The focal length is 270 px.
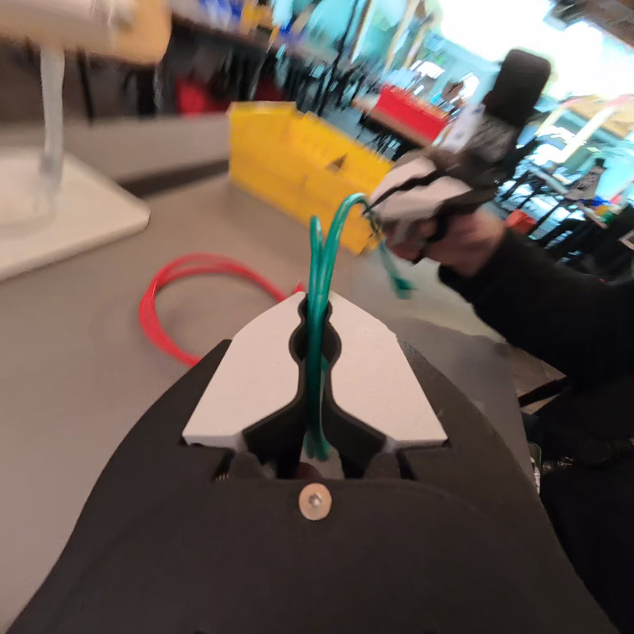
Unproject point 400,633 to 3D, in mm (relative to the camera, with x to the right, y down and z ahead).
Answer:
(11, 43, 36)

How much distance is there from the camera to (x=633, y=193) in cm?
407.5

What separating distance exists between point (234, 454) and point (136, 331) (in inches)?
8.67

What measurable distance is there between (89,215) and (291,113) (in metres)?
0.438

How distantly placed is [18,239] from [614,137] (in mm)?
7053

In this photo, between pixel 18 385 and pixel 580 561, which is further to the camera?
pixel 580 561

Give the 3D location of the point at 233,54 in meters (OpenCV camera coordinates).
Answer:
(-0.766, -2.402, 2.435)

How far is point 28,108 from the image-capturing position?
1.548 m

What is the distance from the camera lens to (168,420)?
0.067 meters

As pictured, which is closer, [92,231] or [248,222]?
[92,231]

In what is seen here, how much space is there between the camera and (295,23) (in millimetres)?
2658

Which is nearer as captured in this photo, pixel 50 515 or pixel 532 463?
pixel 50 515

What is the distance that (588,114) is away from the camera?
4343mm

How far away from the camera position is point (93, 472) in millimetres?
166

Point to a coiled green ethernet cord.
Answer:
[314, 343]

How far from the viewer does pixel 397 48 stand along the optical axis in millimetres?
4692

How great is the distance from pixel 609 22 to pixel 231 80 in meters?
5.894

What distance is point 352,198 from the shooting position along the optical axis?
0.446 ft

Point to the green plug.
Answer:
[399, 283]
